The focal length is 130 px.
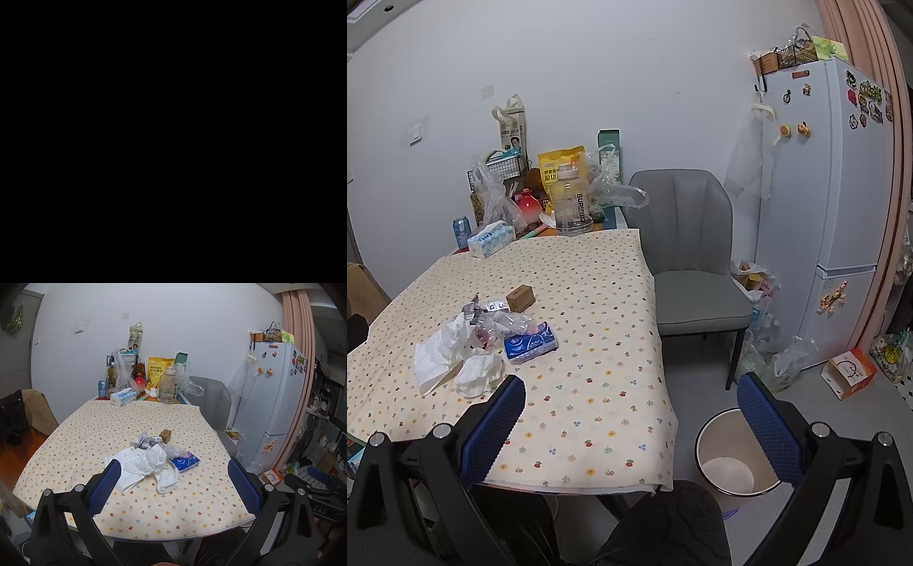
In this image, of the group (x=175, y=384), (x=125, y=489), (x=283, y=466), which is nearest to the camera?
(x=125, y=489)

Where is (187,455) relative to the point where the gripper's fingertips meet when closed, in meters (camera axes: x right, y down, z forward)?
(0.043, 0.060, 0.250)

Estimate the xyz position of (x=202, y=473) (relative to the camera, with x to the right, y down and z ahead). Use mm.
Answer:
(80, 140, 341)

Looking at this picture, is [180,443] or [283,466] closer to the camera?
[180,443]

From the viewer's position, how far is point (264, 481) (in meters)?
1.135

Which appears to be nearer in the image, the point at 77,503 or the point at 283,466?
the point at 77,503

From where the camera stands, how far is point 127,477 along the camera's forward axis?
27.3 cm

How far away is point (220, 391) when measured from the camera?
47.72 inches

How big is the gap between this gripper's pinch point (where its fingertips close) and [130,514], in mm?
186

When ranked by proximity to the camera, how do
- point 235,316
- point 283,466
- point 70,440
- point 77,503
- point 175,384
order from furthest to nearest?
point 283,466, point 235,316, point 175,384, point 70,440, point 77,503

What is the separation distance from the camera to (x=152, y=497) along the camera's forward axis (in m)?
0.256

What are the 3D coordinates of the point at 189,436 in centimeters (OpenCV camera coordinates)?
(6.4, 5.3, 51.6)

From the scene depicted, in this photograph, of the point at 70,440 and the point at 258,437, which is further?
the point at 258,437

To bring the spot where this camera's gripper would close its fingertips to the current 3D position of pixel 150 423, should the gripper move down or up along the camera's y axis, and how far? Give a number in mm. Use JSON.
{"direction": "up", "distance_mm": 33}

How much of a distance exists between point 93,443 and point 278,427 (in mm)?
1405

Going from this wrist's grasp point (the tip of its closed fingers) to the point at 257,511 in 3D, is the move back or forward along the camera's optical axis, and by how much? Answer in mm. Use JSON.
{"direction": "back", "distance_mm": 76}

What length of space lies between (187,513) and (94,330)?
1.461 m

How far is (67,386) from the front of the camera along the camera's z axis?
3.441ft

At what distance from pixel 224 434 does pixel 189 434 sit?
2.641 ft

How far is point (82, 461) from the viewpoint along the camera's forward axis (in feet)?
0.998

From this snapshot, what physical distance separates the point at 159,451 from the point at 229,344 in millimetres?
1342

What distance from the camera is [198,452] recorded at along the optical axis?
42.9 cm

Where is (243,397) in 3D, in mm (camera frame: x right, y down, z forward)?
(748, -263, 1271)

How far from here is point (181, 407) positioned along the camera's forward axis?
0.797 m

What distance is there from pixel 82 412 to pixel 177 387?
561 millimetres

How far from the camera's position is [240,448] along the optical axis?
1.340m
